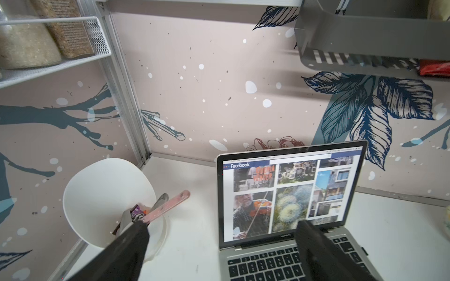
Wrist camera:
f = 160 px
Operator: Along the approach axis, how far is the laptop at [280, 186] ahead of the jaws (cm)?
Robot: Depth-wise, along the approach, the laptop lies in front of the fingers by 16.9 cm.
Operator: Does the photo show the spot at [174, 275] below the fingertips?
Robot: Yes.
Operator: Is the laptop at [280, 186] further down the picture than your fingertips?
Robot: No.
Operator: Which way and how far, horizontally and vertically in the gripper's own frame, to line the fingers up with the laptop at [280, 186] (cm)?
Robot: The sideways and vertical offset from the gripper's axis to the laptop at [280, 186] is 11.2 cm right and 12.9 cm down.
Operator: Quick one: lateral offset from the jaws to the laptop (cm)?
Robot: The left/right displacement of the laptop relative to the tool tip is 11.2 cm right.
